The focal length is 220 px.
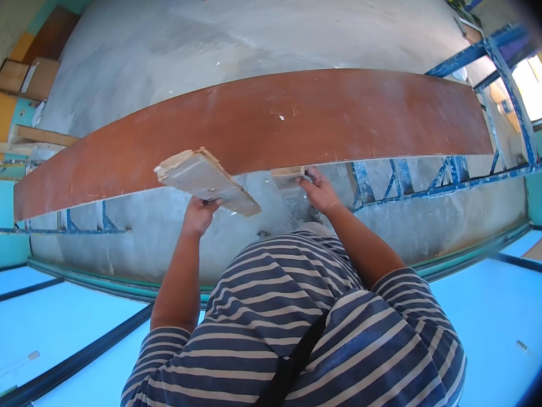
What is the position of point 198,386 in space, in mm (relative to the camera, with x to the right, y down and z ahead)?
(-70, 189, 151)

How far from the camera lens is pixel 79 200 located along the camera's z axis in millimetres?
518

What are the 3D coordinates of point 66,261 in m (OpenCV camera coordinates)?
(-2.092, 0.600, 1.381)

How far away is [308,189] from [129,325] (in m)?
1.210

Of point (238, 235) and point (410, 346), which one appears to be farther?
point (238, 235)

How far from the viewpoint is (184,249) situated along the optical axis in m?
0.435

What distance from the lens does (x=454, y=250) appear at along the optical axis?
1.336 metres

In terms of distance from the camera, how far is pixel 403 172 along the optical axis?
769mm

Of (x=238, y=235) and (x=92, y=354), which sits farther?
(x=238, y=235)

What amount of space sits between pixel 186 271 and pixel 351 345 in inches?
14.47

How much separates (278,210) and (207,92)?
944 millimetres

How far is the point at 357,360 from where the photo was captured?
6.22 inches

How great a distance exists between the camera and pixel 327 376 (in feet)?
0.489

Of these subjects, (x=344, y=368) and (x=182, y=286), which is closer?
(x=344, y=368)

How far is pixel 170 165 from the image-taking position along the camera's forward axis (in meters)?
0.271

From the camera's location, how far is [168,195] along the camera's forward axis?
1.364m

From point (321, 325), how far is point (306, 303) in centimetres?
4.3

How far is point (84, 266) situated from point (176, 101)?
2.002 metres

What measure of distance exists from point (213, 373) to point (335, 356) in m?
0.127

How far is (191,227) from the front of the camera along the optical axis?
17.83 inches

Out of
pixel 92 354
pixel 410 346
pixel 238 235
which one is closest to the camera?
pixel 410 346

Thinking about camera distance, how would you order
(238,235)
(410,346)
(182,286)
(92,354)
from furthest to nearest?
(238,235) > (92,354) > (182,286) > (410,346)

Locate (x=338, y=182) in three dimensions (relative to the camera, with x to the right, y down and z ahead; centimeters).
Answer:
(43.6, -13.7, 134.0)
